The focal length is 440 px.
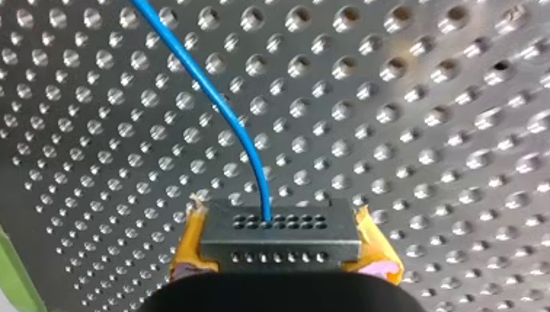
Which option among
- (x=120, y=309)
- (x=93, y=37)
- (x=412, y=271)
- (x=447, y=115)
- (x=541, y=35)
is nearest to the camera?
(x=541, y=35)

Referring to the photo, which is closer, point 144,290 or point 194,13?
point 194,13

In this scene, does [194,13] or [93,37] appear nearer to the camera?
[194,13]

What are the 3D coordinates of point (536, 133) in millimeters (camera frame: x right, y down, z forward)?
(108, -9, 183)

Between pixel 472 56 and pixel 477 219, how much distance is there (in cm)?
8.3

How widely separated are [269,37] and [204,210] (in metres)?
0.092

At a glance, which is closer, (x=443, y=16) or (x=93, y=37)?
(x=443, y=16)

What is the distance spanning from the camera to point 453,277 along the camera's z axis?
23.9 centimetres

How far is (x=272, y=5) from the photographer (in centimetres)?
18.3

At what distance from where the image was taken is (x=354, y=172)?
21.8 centimetres

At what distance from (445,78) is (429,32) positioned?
2.0 centimetres

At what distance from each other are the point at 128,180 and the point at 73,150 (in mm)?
38

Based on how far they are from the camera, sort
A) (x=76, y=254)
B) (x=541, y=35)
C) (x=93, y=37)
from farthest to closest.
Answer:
(x=76, y=254)
(x=93, y=37)
(x=541, y=35)

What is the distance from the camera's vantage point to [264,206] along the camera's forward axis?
12.1cm

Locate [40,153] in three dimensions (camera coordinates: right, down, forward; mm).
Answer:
(-147, -1, 274)

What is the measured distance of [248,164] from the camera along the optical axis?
0.234 metres

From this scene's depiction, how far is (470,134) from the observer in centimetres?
19.1

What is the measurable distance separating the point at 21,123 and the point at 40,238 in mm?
107

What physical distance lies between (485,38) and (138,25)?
14.9cm

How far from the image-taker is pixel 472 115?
0.186 m

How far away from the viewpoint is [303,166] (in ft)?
0.736

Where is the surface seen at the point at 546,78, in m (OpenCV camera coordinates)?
(0.104, -0.030, 0.170)

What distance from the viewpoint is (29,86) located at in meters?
0.245
